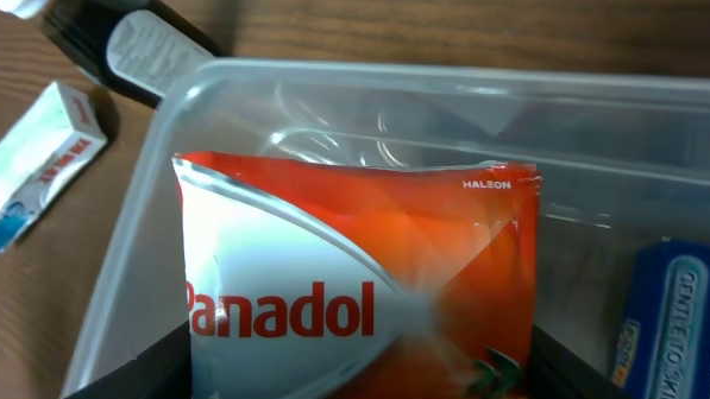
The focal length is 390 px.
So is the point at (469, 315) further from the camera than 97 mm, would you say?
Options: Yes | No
No
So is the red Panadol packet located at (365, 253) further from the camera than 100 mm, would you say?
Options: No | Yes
No
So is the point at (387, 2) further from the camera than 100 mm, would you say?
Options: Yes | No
Yes
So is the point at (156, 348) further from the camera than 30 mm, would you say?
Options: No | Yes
Yes
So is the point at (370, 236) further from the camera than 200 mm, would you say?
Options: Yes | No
No
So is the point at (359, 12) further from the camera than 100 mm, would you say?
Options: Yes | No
Yes
